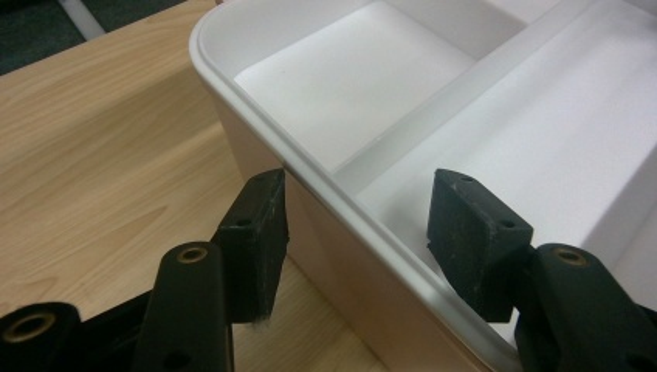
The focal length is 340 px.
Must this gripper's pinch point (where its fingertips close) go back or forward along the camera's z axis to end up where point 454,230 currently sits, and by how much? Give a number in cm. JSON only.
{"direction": "back", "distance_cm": 2.3}

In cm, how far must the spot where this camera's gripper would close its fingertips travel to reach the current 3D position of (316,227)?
1.7

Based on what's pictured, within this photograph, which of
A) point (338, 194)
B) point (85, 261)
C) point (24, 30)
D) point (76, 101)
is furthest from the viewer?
point (24, 30)

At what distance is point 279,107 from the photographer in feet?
0.711

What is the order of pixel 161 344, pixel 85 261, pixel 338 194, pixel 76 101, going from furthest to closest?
pixel 76 101 > pixel 85 261 > pixel 338 194 > pixel 161 344

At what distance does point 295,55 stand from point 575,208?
7.71 inches

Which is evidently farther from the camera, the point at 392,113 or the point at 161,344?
the point at 392,113

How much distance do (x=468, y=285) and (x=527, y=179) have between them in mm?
131

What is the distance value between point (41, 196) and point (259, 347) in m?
0.181

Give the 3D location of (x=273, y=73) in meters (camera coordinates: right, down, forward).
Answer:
(-0.037, -0.076, 0.227)

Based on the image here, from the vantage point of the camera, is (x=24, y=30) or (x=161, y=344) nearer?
(x=161, y=344)

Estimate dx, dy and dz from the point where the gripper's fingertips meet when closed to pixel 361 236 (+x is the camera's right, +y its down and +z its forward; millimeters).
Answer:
(-1, 6, -24)

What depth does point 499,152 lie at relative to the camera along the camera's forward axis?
0.192 metres

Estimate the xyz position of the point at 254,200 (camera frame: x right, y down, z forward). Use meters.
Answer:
(-0.019, 0.004, 0.086)

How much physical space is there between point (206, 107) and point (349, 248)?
0.214 m

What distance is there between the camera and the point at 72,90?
0.896 ft

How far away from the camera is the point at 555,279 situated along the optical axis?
0.203 ft

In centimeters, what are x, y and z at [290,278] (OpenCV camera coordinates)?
(-2.3, 5.5, 20.3)

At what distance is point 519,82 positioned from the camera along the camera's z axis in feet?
0.694

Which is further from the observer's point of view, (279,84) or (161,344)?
(279,84)

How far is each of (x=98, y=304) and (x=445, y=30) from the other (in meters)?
0.292

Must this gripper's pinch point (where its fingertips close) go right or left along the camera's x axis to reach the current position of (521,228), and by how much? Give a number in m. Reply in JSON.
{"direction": "right", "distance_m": 0.032}

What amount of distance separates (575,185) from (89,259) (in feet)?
0.948

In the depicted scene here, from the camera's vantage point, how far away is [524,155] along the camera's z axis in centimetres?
19.2

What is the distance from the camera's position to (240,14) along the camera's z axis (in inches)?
7.84

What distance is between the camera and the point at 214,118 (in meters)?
0.263

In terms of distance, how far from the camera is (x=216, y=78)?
144mm
